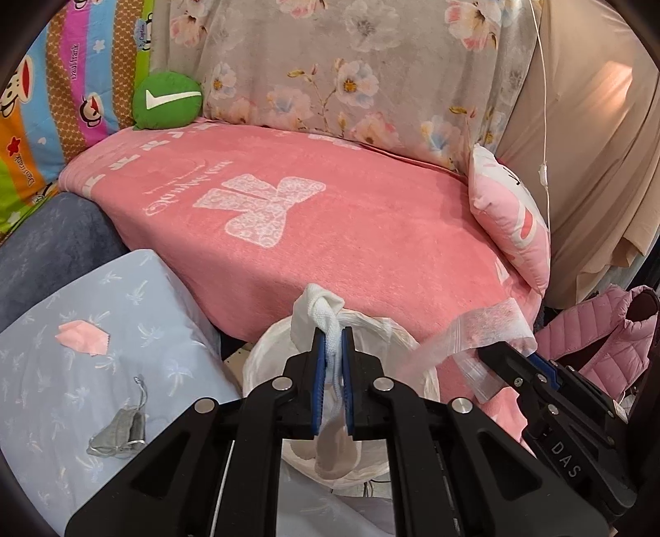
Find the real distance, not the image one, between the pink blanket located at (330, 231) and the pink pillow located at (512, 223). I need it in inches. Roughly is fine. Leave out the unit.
17

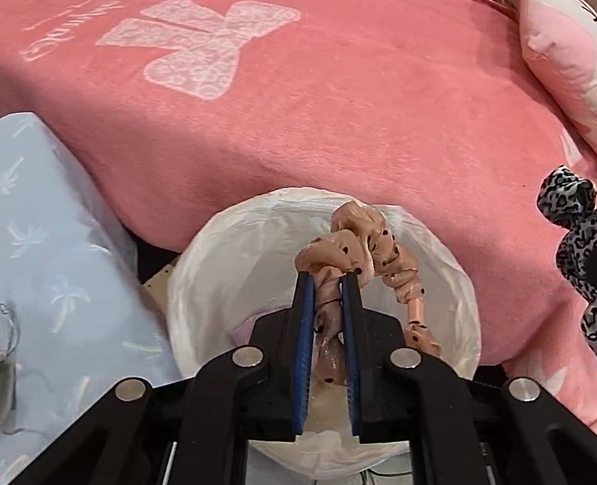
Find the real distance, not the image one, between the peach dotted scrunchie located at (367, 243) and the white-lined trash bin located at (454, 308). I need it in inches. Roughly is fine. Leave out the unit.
9

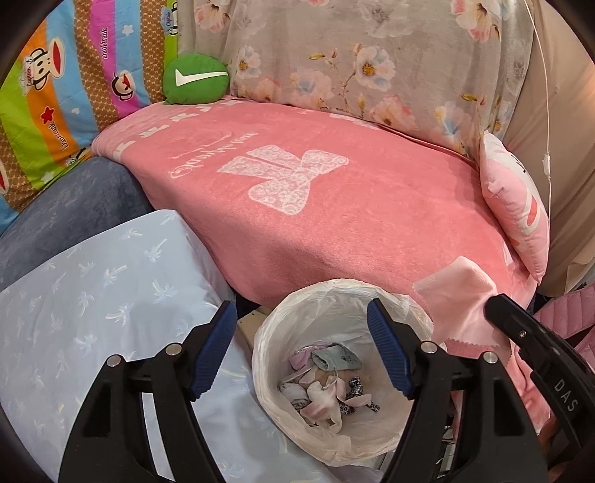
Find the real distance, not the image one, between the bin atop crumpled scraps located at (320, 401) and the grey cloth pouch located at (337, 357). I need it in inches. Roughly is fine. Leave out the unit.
4

